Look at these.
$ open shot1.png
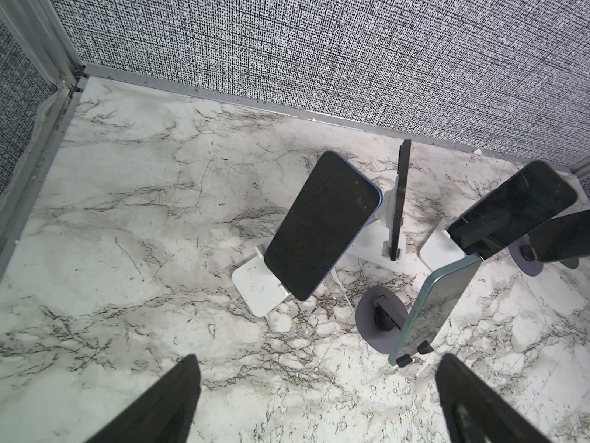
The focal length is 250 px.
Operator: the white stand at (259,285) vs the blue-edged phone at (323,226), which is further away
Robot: The white stand.
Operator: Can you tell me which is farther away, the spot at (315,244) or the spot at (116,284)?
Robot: The spot at (116,284).
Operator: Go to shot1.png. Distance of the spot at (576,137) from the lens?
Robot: 56.2 cm.
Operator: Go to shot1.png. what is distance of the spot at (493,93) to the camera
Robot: 47.5 cm.
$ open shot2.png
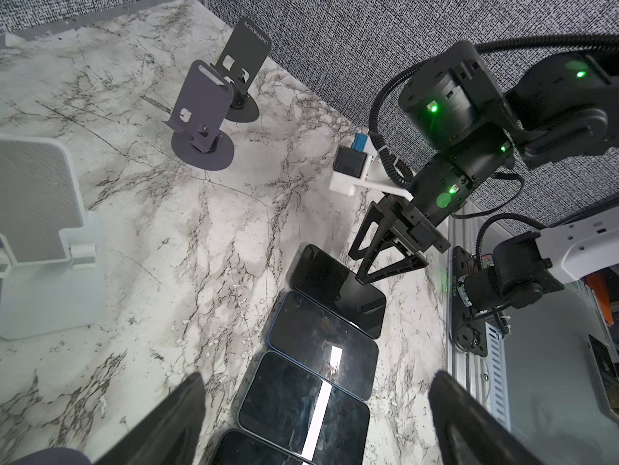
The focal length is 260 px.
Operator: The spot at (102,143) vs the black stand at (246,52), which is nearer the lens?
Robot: The spot at (102,143).
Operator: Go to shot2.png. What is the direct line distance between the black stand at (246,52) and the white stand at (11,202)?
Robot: 32.6 cm.
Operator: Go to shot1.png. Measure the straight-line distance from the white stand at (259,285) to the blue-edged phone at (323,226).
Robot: 13.1 cm.
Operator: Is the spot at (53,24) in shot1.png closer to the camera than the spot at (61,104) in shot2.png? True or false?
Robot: False.
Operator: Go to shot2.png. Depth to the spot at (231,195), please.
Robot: 36.7 cm.
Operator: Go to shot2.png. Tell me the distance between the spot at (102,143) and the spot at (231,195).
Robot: 15.6 cm.
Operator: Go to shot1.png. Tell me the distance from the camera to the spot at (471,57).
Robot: 41.8 cm.
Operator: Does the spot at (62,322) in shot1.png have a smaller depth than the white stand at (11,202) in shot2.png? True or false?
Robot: False.
